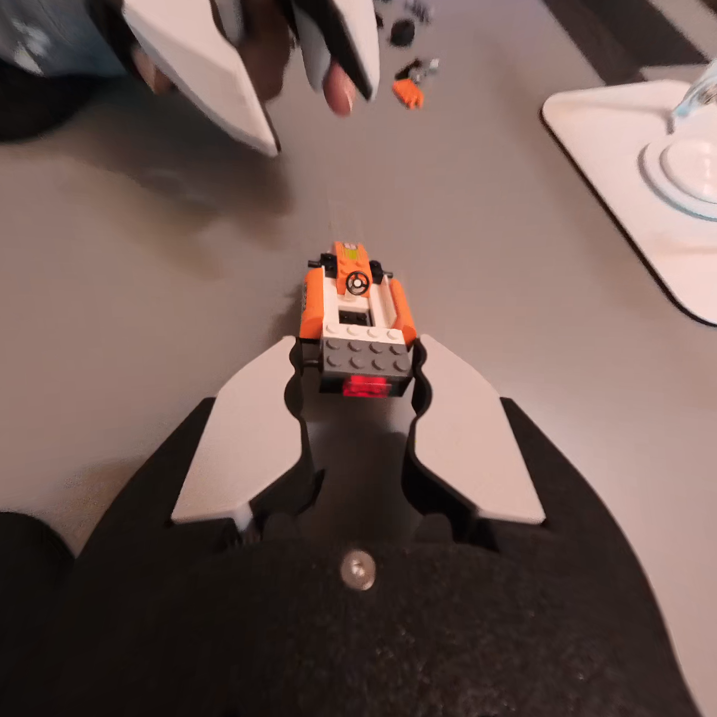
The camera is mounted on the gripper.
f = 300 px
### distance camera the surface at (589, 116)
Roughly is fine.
0.25 m

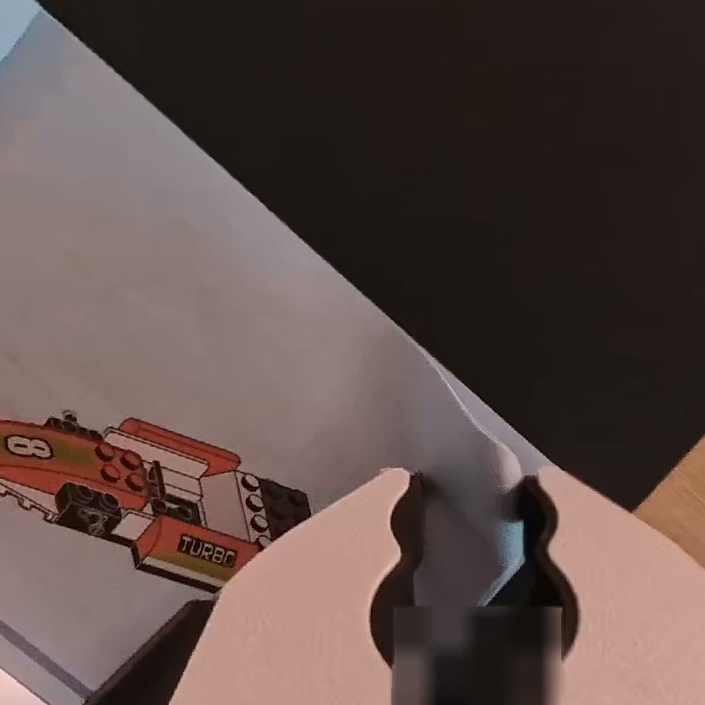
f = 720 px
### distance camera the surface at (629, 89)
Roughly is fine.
0.14 m

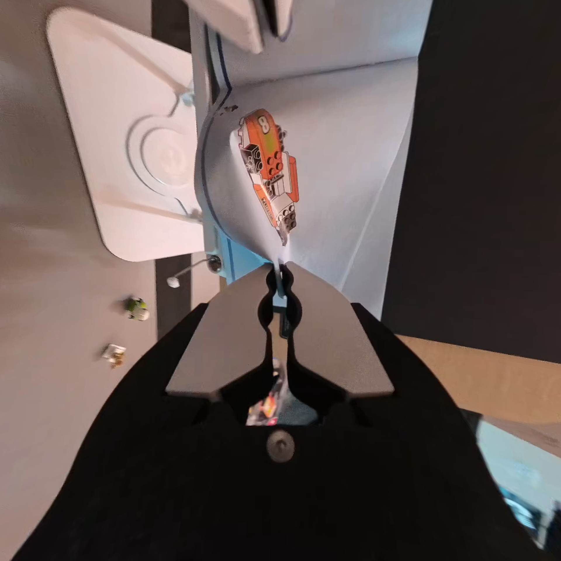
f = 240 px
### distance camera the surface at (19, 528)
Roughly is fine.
0.26 m

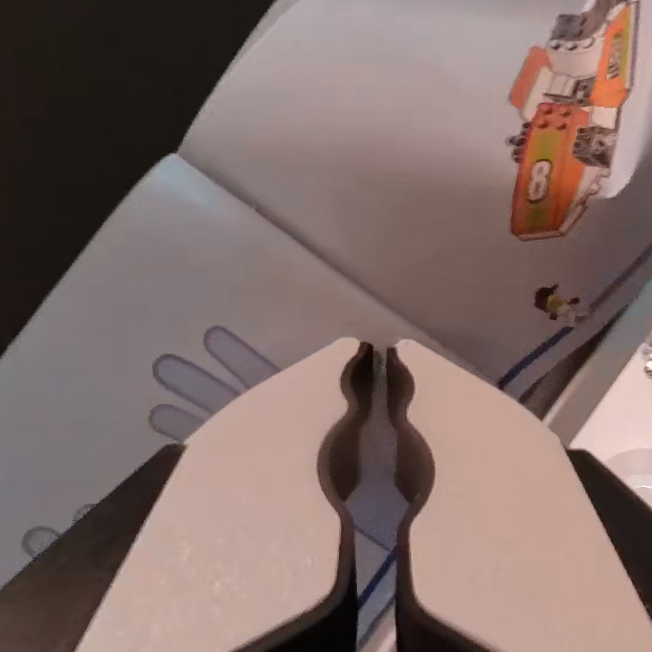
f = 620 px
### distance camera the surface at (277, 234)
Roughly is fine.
0.14 m

